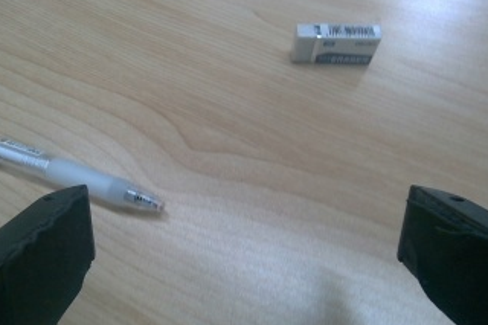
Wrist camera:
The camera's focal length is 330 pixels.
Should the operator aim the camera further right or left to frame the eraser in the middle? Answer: right
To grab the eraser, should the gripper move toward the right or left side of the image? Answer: right
